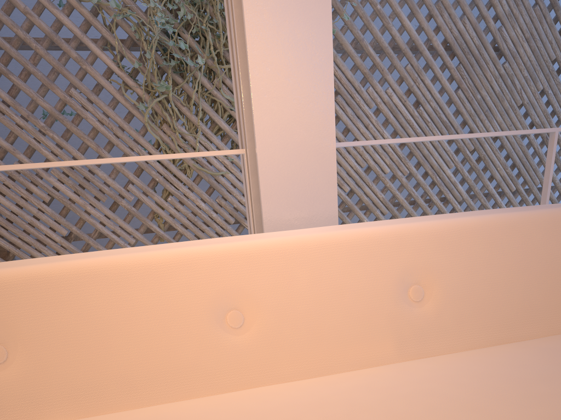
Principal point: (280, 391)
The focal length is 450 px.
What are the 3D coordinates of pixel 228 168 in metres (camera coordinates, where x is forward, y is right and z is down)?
(2.24, -0.26, -1.11)

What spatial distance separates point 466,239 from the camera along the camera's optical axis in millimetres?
549

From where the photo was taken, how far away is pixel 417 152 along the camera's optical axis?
256 cm

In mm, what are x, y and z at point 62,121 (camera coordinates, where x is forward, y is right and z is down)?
(1941, -940, -1164)

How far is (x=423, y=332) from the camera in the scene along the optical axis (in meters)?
0.54

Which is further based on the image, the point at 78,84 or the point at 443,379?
the point at 78,84

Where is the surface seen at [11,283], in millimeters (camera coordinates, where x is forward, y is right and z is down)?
(447, -267, -107)

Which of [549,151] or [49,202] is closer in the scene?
[549,151]

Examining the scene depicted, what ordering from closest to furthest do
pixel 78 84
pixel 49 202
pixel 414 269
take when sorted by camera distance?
1. pixel 414 269
2. pixel 78 84
3. pixel 49 202

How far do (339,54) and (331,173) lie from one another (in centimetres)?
336

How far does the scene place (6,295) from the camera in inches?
17.6

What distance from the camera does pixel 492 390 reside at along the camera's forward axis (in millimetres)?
413

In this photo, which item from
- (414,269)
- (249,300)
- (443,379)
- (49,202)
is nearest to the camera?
(443,379)

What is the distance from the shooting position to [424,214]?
2785 mm

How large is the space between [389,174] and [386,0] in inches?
64.4

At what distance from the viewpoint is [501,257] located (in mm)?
560

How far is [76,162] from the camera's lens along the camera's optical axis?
32.2 inches

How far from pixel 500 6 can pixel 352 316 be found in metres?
2.99

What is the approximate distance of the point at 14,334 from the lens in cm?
45

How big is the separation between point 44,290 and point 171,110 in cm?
200

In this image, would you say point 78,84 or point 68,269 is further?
point 78,84

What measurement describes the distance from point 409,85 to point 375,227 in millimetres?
2453

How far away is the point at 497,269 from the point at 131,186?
2.01 metres
